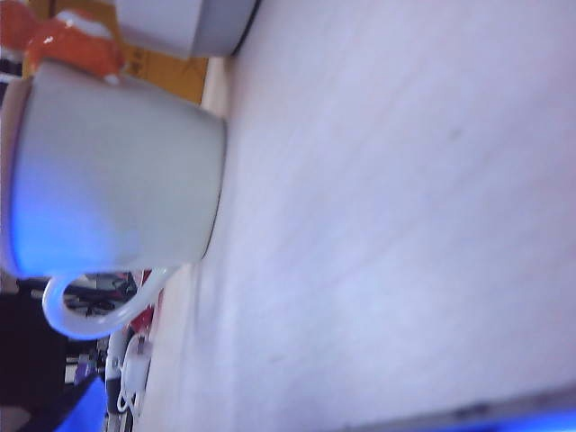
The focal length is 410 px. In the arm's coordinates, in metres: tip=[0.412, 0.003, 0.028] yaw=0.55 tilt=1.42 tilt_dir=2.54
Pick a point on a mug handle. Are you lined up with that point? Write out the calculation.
Mug handle: pixel (81, 328)
Where the gripper would land, going straight down: (254, 373)
Gap right in the image ≈ -0.135 m
Gap up in the image ≈ 0.043 m
Image right, in the arm's axes = (cos(yaw), sin(yaw)) = (cos(0.55), sin(0.55)) = (0.853, 0.523)
Image up, in the arm's axes = (-sin(yaw), cos(yaw)) = (-0.523, 0.853)
Move = gap right × image right + gap up × image up = -0.135 × (0.853, 0.523) + 0.043 × (-0.523, 0.853) = (-0.138, -0.034) m
New position = tip + move = (0.412, 0.003) + (-0.138, -0.034) = (0.274, -0.031) m
Length of the move = √((-0.138)² + (-0.034)²) = 0.142 m
Lined up (within 0.02 m)? 0.142 ≥ 0.02, so no
